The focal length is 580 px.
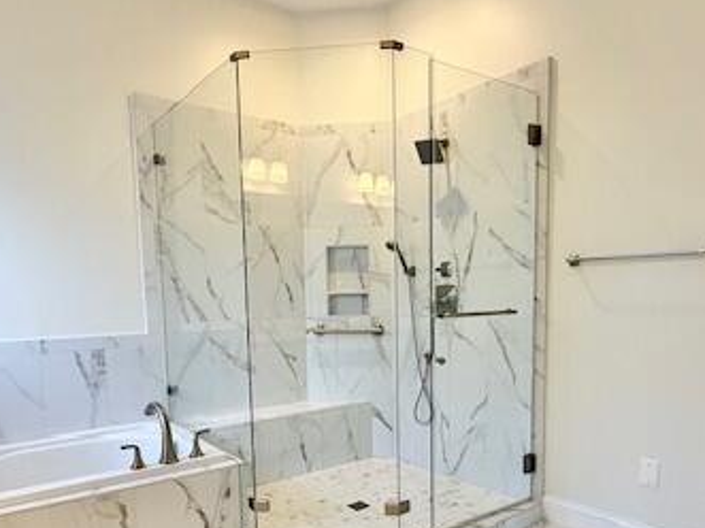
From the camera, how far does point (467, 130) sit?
2.97 meters

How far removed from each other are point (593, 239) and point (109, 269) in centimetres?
230

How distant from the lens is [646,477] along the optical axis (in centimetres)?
221

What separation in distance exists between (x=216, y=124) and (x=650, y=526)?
285cm

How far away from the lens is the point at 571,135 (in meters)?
2.60

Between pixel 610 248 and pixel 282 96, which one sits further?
pixel 282 96

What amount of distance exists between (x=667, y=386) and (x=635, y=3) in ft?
4.88

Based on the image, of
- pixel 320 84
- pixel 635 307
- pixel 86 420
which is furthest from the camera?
pixel 320 84

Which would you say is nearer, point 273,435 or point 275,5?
point 273,435

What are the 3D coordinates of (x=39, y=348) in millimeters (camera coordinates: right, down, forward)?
(-1458, 412, 2736)

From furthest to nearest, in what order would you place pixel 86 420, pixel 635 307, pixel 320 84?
1. pixel 320 84
2. pixel 86 420
3. pixel 635 307

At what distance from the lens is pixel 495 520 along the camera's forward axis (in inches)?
95.3

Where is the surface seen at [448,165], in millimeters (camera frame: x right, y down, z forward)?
(487, -472, 3008)

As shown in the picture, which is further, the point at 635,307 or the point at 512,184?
the point at 512,184

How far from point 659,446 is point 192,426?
2.18 m

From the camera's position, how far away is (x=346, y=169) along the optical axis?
141 inches

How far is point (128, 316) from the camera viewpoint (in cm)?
303

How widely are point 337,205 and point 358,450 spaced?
4.78 ft

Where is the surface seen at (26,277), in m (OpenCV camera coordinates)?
(-1.50, 0.09, 2.76)

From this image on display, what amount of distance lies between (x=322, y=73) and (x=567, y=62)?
4.50ft

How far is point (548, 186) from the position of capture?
269 cm

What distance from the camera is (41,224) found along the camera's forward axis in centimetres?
282

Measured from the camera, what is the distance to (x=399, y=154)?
3.18 meters
